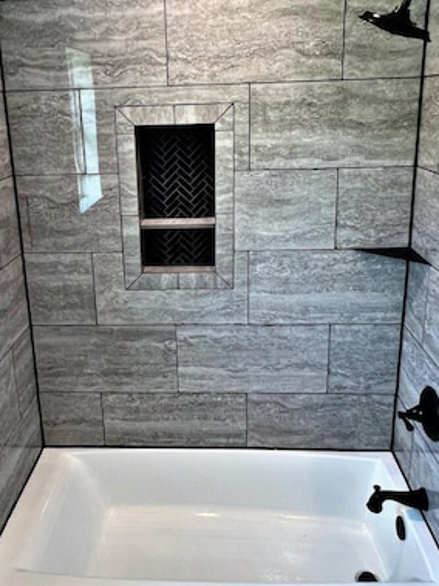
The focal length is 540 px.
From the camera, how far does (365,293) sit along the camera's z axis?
2.24m

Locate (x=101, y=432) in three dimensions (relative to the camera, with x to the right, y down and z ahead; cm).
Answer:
(-54, 61, 247)

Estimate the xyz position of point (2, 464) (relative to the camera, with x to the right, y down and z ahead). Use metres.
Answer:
(-0.81, 0.62, 2.00)

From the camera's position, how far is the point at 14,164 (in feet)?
6.68

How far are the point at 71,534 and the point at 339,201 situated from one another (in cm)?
170

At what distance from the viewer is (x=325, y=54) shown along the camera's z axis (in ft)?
6.34

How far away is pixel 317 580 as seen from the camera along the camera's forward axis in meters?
2.28

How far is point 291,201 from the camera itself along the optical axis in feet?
6.94

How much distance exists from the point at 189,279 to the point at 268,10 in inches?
42.0

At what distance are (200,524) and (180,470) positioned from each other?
244mm

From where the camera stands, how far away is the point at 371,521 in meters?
2.42

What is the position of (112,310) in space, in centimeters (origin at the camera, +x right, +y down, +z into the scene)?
(-46, 6, 227)

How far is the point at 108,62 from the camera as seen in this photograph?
1928 mm

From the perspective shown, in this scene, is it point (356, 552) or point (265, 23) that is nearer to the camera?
point (265, 23)

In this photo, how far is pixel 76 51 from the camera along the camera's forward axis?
6.26 ft

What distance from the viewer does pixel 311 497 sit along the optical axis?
2510 millimetres

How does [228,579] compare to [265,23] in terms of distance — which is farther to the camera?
[228,579]

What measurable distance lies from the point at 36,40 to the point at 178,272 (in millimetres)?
1054

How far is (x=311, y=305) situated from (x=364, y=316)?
0.22 metres

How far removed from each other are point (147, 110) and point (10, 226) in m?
0.70

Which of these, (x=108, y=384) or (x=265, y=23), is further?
(x=108, y=384)
